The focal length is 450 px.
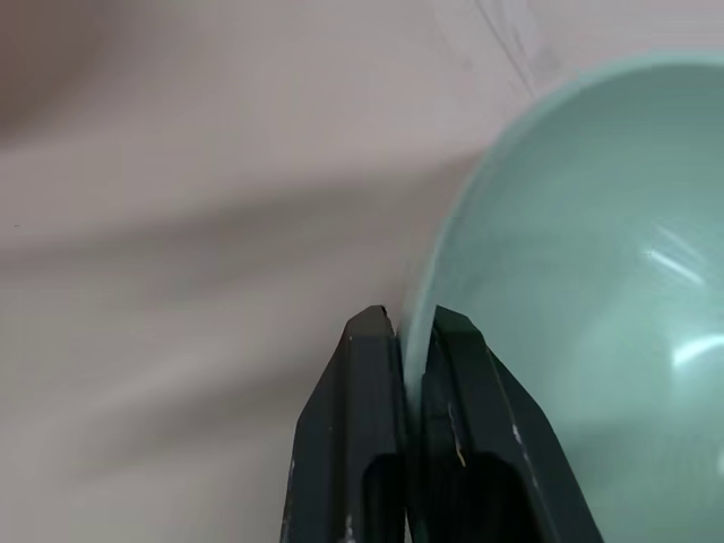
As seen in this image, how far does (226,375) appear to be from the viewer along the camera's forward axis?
0.364 feet

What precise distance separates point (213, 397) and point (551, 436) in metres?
0.077

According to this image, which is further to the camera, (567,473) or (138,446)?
(138,446)

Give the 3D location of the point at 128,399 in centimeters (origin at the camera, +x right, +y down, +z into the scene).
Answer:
(-5.4, 3.1, 10.5)

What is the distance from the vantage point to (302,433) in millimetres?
62

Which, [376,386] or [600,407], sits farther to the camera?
[600,407]

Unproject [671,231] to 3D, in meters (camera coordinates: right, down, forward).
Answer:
(0.090, -0.011, 0.125)

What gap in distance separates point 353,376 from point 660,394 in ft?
0.361

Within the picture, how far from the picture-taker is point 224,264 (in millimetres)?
122

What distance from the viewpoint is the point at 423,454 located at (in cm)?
6.5

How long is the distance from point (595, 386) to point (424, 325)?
80 millimetres

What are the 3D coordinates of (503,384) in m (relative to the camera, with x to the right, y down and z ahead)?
(0.023, 0.017, 0.068)

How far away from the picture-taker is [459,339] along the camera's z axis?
71 millimetres

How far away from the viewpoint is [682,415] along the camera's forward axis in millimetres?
128

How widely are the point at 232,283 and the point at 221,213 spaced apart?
21 millimetres

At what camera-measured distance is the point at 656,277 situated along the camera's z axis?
130 mm

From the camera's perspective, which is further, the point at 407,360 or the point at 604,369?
the point at 604,369

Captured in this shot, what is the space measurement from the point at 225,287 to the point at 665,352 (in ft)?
0.420

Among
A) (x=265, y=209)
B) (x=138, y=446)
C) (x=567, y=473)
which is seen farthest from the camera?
(x=265, y=209)

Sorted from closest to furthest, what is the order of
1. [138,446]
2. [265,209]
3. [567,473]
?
[567,473] < [138,446] < [265,209]

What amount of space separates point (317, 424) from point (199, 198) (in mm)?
85

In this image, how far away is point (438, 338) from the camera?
72 mm

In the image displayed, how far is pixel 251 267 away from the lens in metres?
0.123
